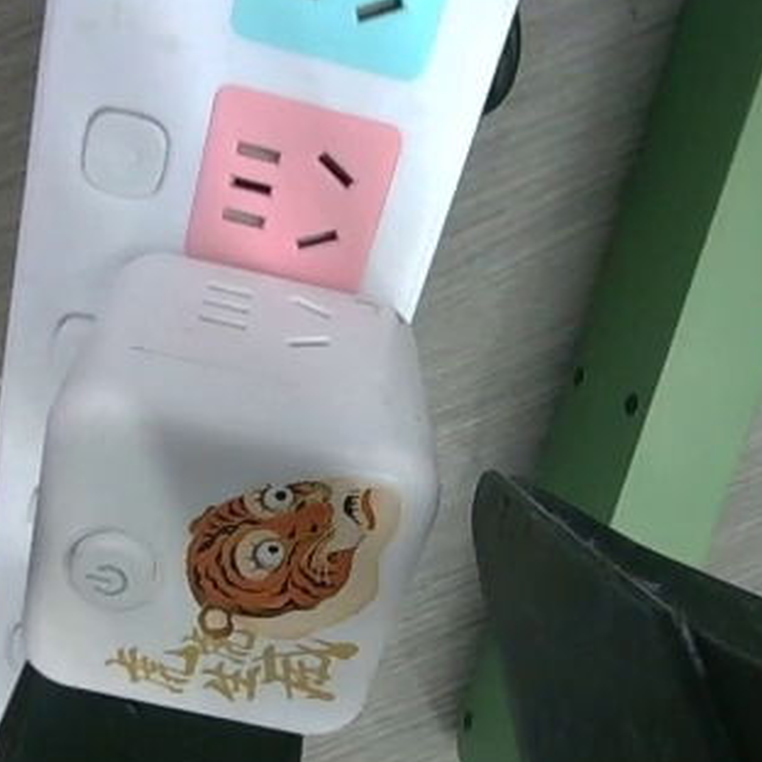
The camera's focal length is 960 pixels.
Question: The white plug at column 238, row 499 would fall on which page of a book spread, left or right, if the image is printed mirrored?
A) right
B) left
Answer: A)

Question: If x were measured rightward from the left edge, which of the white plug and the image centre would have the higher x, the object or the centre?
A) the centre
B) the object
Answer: A)

